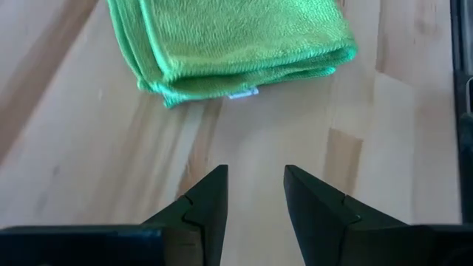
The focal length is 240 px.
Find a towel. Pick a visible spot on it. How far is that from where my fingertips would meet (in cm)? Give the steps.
Where the fingertips would meet: at (260, 177), depth: about 11.0 cm
Towel: at (236, 44), depth: about 15.1 cm
Ahead = object depth - fingertip depth = 15.1 - 11.0 = 4.1 cm
Right of the fingertips: about -1.1 cm
Down from the fingertips: about -7.7 cm
Straight-line distance = sqrt(ahead^2 + right^2 + down^2) = sqrt(4.1^2 + (-1.1)^2 + (-7.7)^2) = 8.8 cm
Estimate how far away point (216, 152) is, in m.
0.151
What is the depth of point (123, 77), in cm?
14.6
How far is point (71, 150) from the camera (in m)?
0.129
